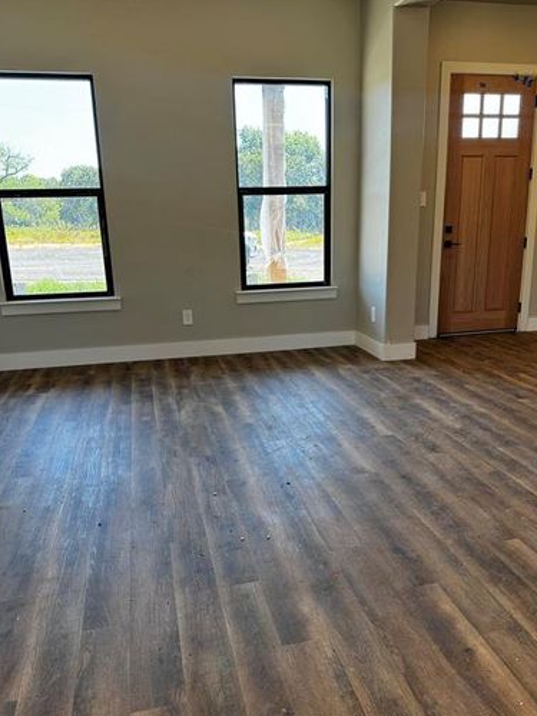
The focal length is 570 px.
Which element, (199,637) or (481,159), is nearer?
(199,637)

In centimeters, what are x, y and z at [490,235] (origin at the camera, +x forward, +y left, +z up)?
(558, -219, 121)

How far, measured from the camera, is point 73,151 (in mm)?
4647

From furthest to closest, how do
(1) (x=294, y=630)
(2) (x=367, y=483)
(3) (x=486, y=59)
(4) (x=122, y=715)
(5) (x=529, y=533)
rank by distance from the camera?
(3) (x=486, y=59)
(2) (x=367, y=483)
(5) (x=529, y=533)
(1) (x=294, y=630)
(4) (x=122, y=715)

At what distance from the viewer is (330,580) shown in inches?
79.3

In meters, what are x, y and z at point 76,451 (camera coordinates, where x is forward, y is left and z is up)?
(3.19, 1.07, -0.52)

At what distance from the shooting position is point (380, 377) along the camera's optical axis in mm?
4440

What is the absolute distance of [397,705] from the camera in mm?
1490

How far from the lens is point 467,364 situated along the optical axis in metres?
4.73

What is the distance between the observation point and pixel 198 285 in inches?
199

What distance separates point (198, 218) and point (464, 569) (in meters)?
3.73

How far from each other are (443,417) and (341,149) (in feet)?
8.84

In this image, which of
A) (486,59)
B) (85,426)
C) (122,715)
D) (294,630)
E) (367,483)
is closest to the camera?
(122,715)

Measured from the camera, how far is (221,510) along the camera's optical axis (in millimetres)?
2517

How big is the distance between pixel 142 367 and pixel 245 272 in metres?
1.24

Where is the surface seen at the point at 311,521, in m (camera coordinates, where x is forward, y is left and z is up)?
(2.40, -0.18, -0.70)

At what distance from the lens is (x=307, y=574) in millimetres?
2051

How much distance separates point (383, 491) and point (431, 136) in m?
3.85

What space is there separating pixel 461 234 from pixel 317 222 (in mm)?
1468

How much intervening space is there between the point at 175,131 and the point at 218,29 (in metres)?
0.86

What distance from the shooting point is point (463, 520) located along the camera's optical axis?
7.80 feet

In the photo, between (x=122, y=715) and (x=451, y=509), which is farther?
(x=451, y=509)

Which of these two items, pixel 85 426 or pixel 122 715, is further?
pixel 85 426
